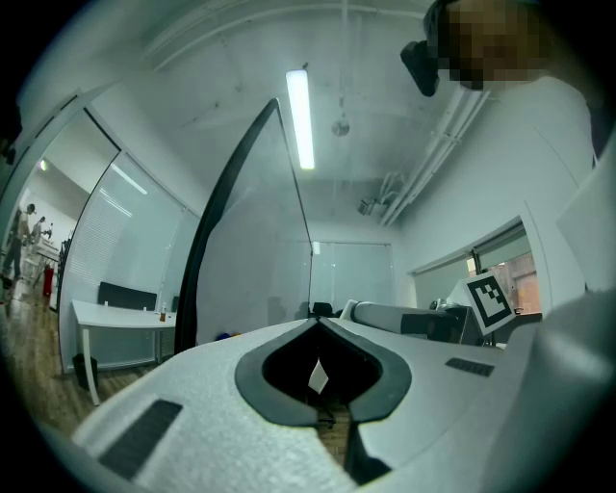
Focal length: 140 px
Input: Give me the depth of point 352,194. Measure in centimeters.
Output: Around 321.8 cm
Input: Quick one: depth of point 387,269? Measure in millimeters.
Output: Around 2676 mm
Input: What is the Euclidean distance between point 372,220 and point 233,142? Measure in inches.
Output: Around 125.7 in
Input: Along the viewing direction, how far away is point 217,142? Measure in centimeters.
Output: Around 204.5 cm
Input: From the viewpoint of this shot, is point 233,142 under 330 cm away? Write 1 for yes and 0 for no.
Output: 1
